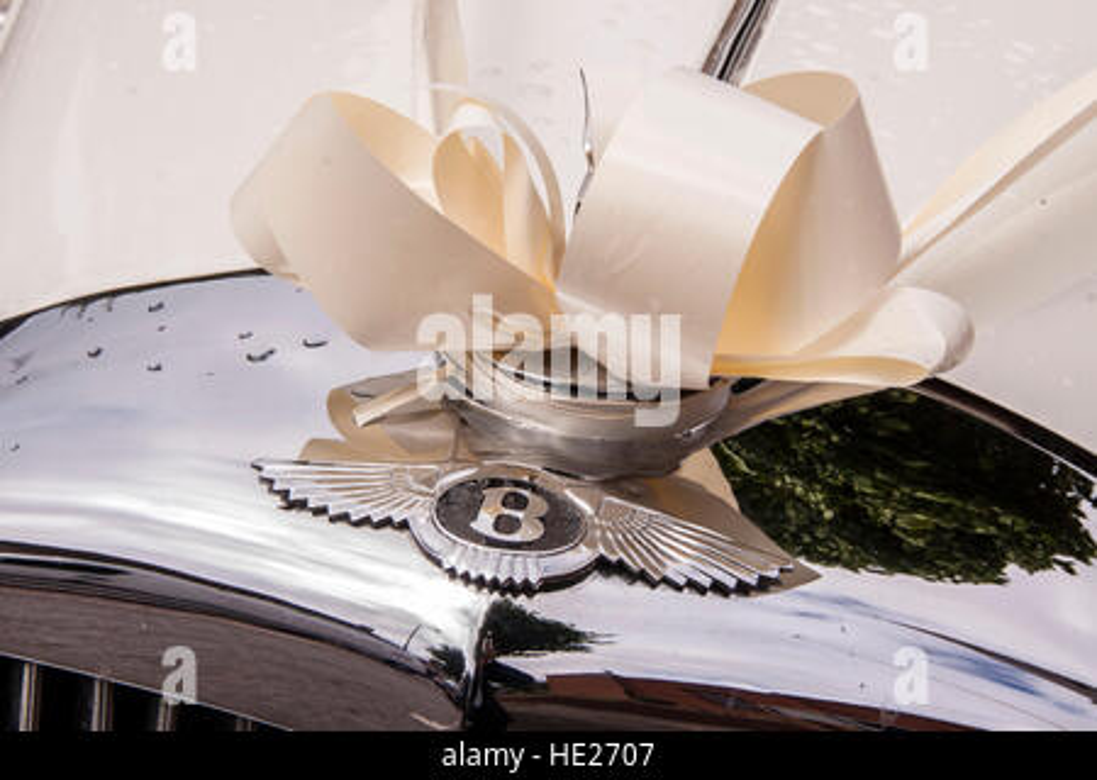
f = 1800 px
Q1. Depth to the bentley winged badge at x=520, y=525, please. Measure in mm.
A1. 486 mm

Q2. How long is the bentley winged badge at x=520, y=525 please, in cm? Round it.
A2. 14 cm

